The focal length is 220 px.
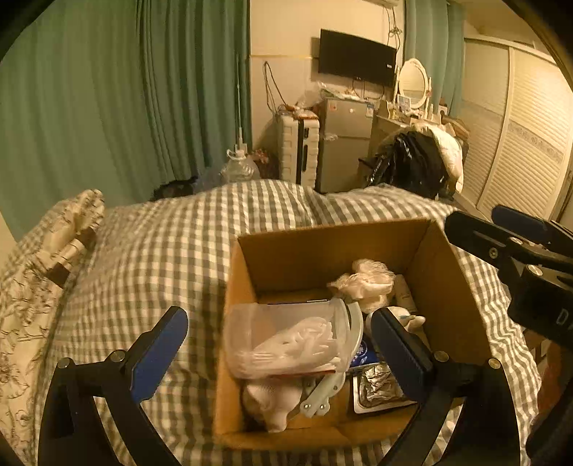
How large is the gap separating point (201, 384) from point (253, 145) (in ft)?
6.585

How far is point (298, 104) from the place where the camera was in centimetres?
164.6

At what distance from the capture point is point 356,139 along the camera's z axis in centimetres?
160.8

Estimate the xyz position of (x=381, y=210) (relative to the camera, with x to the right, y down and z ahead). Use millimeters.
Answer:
(141, -35, 308)

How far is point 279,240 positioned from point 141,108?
1992mm

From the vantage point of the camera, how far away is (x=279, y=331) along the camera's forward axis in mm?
151

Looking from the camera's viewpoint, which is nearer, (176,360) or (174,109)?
(176,360)

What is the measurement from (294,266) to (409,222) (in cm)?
13.3

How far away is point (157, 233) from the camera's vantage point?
0.272 metres

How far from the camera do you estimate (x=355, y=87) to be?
1.626 meters

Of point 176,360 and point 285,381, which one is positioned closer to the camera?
point 285,381

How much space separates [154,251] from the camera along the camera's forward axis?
0.822 feet

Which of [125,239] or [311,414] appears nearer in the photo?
[311,414]

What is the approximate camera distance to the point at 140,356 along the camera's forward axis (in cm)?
5.9

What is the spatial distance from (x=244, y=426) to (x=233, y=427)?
0.103ft

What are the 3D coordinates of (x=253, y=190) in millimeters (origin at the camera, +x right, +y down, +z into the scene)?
(-60, -77, 398)

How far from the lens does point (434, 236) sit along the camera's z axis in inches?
8.16
